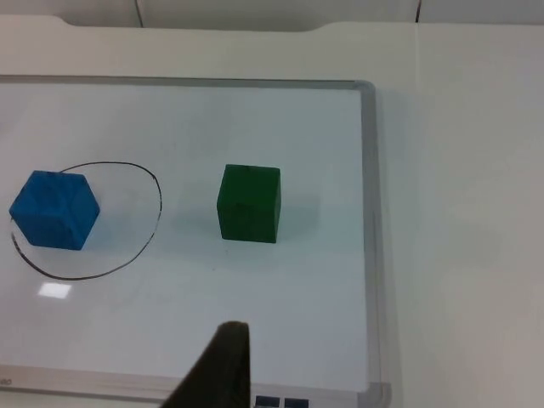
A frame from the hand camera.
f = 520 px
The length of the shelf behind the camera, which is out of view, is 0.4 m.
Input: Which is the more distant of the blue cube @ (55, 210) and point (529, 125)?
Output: point (529, 125)
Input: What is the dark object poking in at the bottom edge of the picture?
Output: Part of the gripper
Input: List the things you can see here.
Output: Blue cube, green cube, whiteboard, drawn circle, dark gripper part
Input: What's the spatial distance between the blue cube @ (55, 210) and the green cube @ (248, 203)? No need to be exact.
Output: 16 cm
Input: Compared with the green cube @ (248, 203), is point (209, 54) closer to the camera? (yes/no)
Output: no
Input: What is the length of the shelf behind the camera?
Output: 0.4 m
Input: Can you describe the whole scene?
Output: A whiteboard with a grey frame lies on a pale surface, with a blue cube and a green cube resting on it. A thin dark circle is drawn on the left side of the board, and the blue cube sits across its edge. A dark gripper part reaches in from the bottom of the picture.
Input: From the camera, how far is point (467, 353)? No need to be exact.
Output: 40 cm
